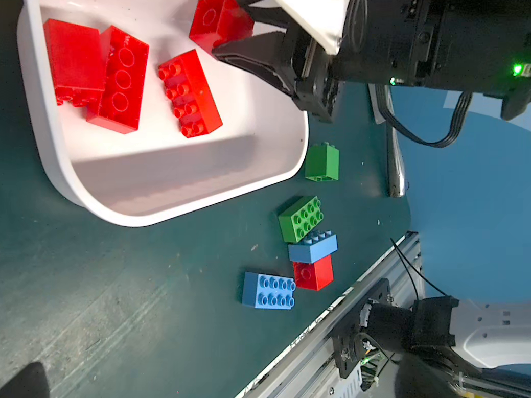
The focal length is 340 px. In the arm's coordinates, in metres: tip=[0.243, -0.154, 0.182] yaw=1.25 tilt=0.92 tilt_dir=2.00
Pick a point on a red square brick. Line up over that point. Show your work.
Red square brick: pixel (219, 22)
Spot straight below the gripper: (26, 284)
Offset right in the image ≈ 0.099 m
Offset up in the image ≈ 0.171 m
Image right, in the arm's axes = (cos(yaw), sin(yaw)) = (cos(1.25), sin(1.25)) = (0.315, 0.949)
Image up, in the arm's axes = (-sin(yaw), cos(yaw)) = (-0.949, 0.315)
Move = offset right × image right + offset up × image up = 0.099 × (0.315, 0.949) + 0.171 × (-0.949, 0.315) = (-0.131, 0.148) m
Target = tip + move = (0.243, -0.154) + (-0.131, 0.148) = (0.112, -0.006) m
Length of the move = √((-0.131)² + 0.148²) = 0.198 m
Lined up before moving (within 0.02 m)? 0.198 ≥ 0.02, so no
